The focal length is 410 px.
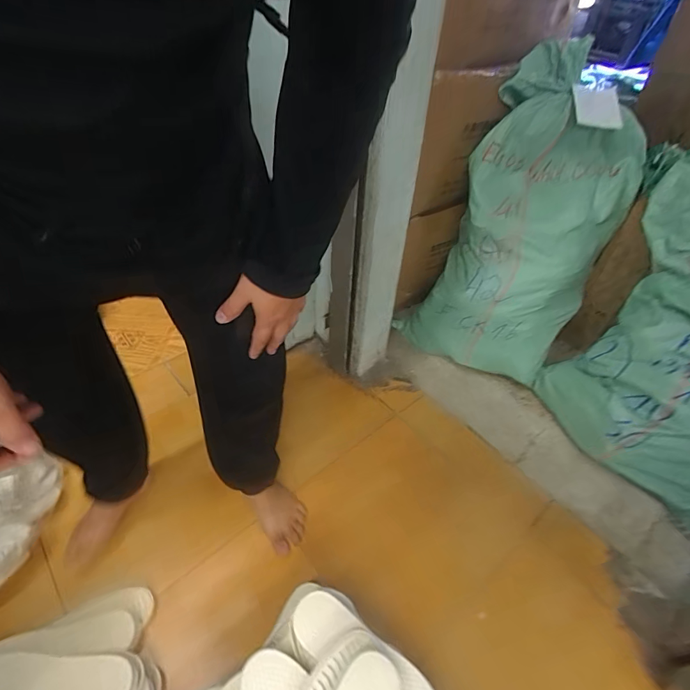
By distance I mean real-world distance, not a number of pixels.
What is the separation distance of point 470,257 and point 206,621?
1.007 m

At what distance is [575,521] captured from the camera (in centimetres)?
93.0

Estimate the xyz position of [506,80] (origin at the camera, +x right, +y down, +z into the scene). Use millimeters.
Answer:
(345, -562, 869)

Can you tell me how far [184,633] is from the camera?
0.773m

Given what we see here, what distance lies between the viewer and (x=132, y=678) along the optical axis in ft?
2.062

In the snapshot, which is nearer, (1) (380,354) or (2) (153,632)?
(2) (153,632)

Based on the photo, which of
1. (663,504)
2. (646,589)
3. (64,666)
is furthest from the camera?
(663,504)

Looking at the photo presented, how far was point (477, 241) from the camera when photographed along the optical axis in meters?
1.036

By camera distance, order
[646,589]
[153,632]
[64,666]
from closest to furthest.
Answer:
[64,666] → [153,632] → [646,589]

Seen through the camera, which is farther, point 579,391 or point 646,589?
point 579,391

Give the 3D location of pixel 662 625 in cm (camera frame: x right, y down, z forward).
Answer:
(59.9, 52.8, 76.9)

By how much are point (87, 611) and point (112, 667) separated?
5.25 inches

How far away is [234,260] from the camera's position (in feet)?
1.529

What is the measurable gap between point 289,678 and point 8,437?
1.520 feet

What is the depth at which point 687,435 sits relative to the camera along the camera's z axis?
0.940 metres

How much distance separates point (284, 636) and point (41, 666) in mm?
375

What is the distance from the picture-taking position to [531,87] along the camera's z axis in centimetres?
87.6

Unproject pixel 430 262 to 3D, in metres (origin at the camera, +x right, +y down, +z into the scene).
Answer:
(0.249, -0.239, 1.190)

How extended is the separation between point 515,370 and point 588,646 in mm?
574

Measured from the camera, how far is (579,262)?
36.64 inches

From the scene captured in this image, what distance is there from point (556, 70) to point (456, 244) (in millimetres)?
424

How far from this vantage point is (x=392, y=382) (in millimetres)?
1150

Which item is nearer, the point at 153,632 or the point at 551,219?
the point at 153,632
